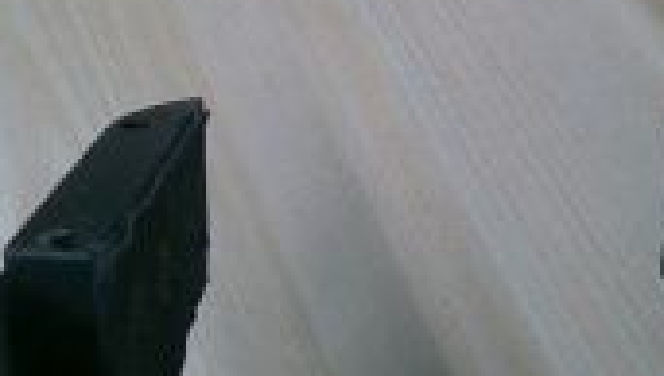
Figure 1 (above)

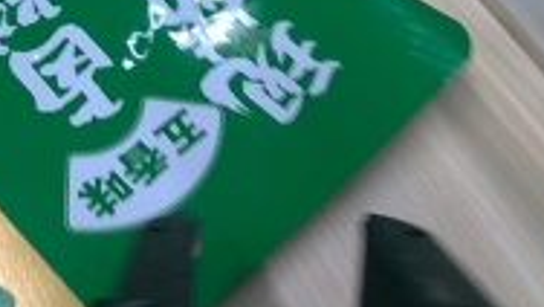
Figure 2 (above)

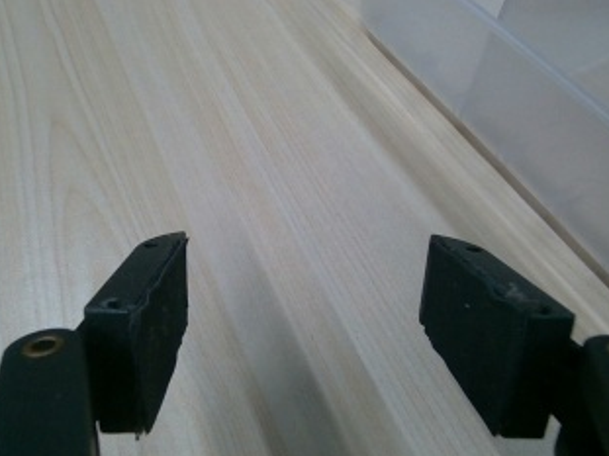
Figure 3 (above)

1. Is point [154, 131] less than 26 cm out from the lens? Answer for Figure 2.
yes
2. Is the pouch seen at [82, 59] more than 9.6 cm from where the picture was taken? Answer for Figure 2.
yes
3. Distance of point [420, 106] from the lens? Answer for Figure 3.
Its depth is about 18.9 cm.
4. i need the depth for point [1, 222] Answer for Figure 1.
Roughly 15.7 cm from the viewpoint.
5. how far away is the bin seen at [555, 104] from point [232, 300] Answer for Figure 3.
Roughly 11.5 cm in a straight line.
